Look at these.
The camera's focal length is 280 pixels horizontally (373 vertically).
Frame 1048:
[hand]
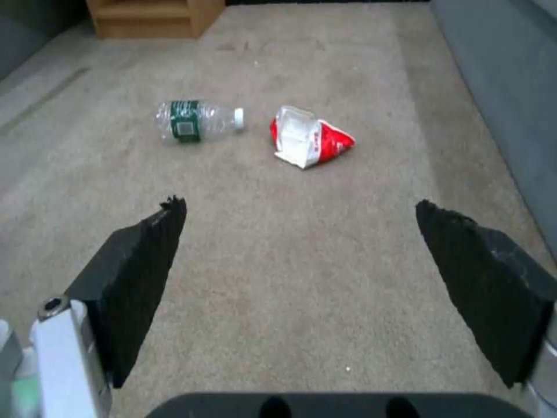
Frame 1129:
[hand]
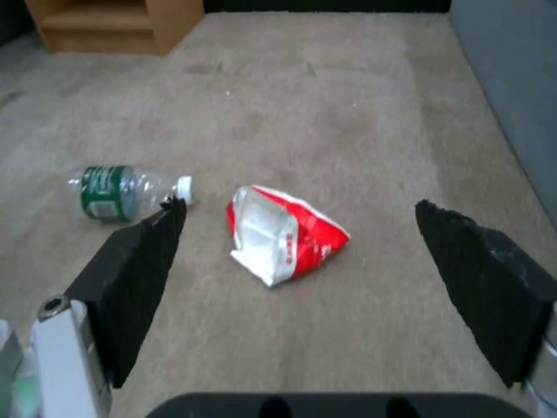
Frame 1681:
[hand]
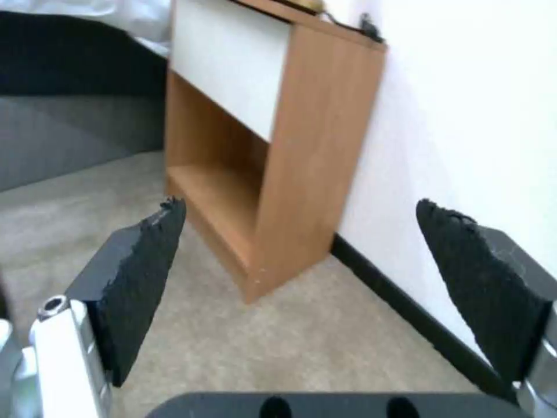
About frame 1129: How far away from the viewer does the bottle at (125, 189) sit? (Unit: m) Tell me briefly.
I'd say 0.392 meters.
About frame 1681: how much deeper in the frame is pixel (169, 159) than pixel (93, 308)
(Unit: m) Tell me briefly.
0.724 meters behind.
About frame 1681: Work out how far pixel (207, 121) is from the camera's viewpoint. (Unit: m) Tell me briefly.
0.831 meters or so.
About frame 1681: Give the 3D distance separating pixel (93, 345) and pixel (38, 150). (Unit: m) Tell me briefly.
0.835 meters
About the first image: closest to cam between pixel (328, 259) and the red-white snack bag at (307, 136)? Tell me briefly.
Pixel (328, 259) is closer to the camera.
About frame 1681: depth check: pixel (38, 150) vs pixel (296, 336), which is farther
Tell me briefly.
The more distant is pixel (38, 150).
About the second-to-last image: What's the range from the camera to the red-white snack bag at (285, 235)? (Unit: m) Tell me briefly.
Roughly 0.332 meters from the viewpoint.
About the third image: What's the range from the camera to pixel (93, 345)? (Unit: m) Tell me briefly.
The depth is 0.069 meters.
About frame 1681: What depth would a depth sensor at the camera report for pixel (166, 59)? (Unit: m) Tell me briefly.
Estimated at 0.790 meters.
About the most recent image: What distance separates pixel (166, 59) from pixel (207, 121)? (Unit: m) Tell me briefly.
Somewhere around 0.166 meters.
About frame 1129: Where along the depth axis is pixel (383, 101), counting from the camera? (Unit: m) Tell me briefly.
0.592 meters, roughly.
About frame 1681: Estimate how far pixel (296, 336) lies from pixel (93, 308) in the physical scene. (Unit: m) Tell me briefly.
Around 0.559 meters.
